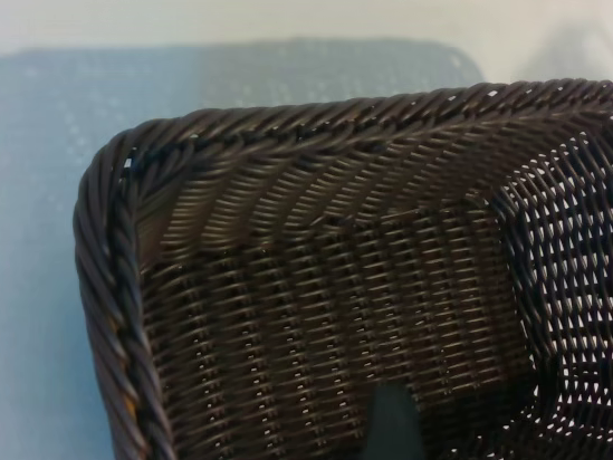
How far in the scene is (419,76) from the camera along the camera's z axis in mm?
266

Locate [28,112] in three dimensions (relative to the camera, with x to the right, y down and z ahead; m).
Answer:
(-0.094, -0.040, 0.197)

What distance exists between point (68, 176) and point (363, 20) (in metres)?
0.140

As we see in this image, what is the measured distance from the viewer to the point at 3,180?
0.636 ft

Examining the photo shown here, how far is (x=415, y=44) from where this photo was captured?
0.266 meters

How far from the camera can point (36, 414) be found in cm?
19.7

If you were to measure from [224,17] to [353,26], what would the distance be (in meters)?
0.058

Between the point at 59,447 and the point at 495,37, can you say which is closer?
the point at 59,447

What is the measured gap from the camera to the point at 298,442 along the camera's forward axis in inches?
8.23

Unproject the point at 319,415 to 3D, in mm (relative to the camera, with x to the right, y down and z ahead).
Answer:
(5, 69, 215)

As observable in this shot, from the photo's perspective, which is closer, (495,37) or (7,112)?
(7,112)

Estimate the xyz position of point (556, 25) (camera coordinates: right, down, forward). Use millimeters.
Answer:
(133, -109, 310)

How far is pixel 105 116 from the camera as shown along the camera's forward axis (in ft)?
0.679

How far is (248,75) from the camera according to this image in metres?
0.230

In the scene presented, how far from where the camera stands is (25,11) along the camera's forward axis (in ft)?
0.642

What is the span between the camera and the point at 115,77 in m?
0.209

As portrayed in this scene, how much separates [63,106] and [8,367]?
0.297ft

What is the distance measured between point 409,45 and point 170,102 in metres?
0.115

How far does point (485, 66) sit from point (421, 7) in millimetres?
44

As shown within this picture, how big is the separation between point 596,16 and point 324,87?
7.24 inches
